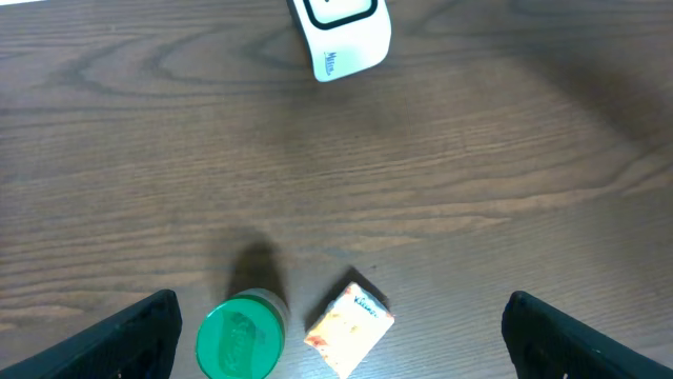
Q: In the gripper's camera frame: up or down to point at the green-lidded jar?
a: up
b: down
A: b: down
Q: Tell me the along-axis distance from the gripper's tips to the green-lidded jar.
a: 17 millimeters
b: 61 millimeters
c: 32 millimeters
d: 115 millimeters
A: d: 115 millimeters
Q: lateral delta fingertips to the green-lidded jar
a: right: 72 millimeters
b: left: 72 millimeters
A: b: left: 72 millimeters
